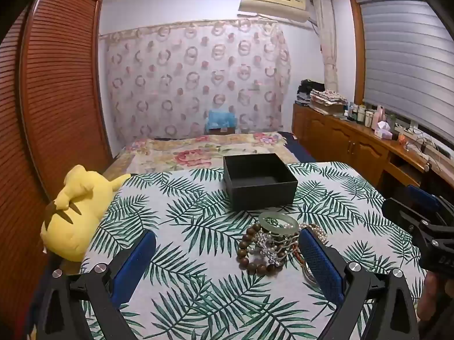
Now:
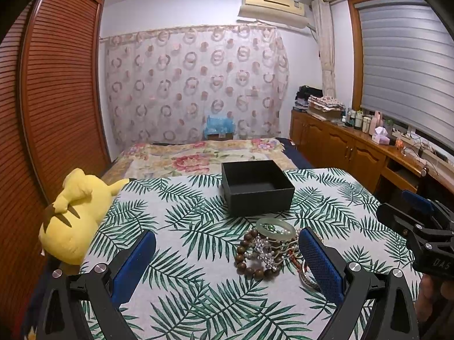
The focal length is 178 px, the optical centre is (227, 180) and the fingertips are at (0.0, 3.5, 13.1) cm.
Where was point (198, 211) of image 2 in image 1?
[200, 205]
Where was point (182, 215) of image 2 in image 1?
[184, 209]
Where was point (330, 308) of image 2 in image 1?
[333, 305]
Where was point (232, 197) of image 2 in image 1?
[234, 191]
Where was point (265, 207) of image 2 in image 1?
[267, 200]
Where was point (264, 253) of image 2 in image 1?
[267, 247]
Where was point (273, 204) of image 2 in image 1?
[276, 198]
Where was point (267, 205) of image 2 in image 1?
[270, 198]
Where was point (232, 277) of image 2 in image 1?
[234, 272]
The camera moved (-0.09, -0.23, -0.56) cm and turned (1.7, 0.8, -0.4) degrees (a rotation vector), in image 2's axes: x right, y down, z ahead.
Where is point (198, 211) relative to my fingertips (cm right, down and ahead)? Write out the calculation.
Match in image 1: (200, 205)
Lens distortion: small
Without the rotation = (200, 205) rotated by (-1.7, -0.8, 0.4) degrees = (197, 210)
Disparity in x = 197 - 198 = -1 px, too small to triangulate
Depth by eye: about 35.3 cm
Right of the camera: about -5.9 cm
Down from the camera: about 6.3 cm
From the fingertips = (right, down, depth) - fingertips = (-5.9, 6.3, 35.3) - (0.0, 3.5, 13.1) = (-5.9, 2.8, 22.2) cm
Between the fingers? no
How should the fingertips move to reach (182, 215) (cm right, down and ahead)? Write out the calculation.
Match in image 1: (184, 209)
Lens distortion: small
Without the rotation = (184, 209) rotated by (-1.7, -0.8, 0.4) degrees = (181, 214)
Disparity in x = 181 - 182 = -1 px, too small to triangulate
Depth by eye: about 34.4 cm
Right of the camera: about -9.0 cm
Down from the camera: about 7.0 cm
From the fingertips = (right, down, depth) - fingertips = (-9.0, 7.0, 34.4) - (0.0, 3.5, 13.1) = (-9.0, 3.5, 21.3) cm
Between the fingers? no
